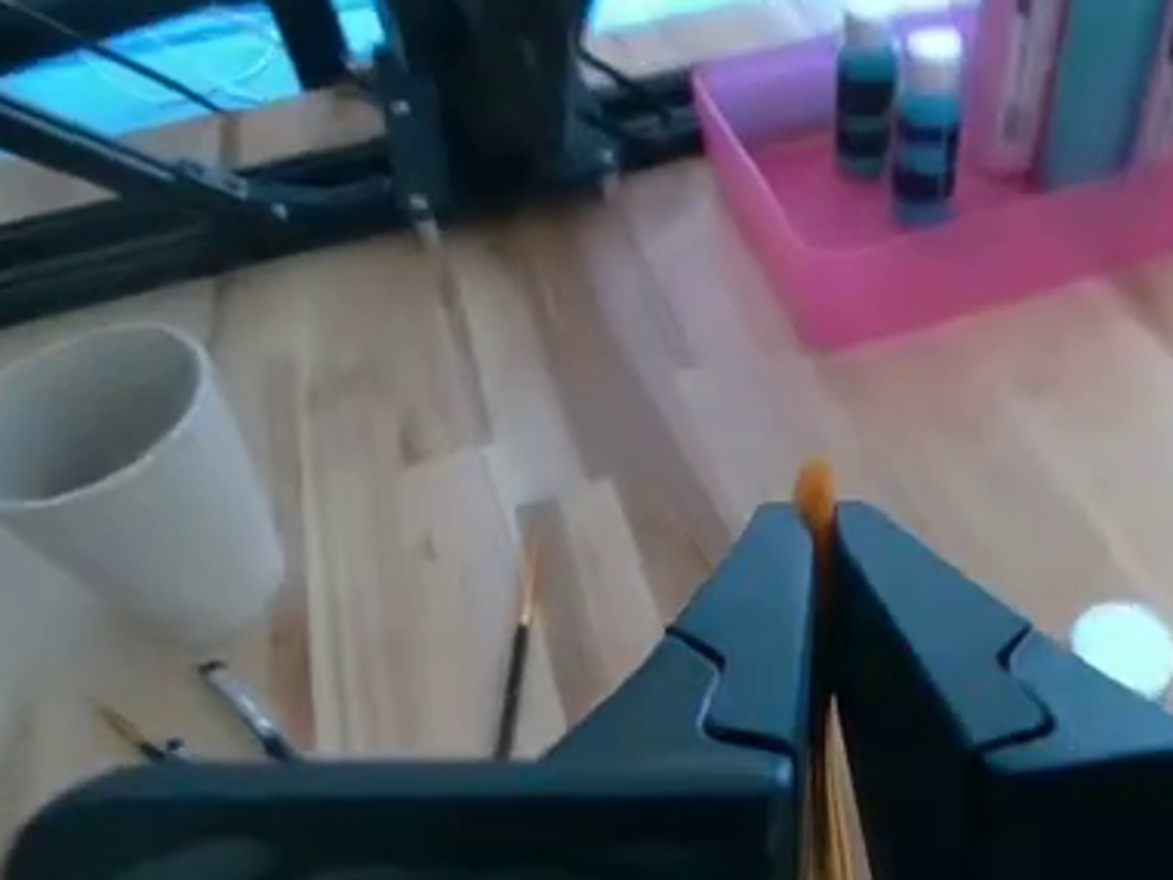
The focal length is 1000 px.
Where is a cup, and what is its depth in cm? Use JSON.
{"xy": [93, 450], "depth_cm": 36.2}
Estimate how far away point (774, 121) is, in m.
0.588
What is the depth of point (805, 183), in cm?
57.6
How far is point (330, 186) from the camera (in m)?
0.579
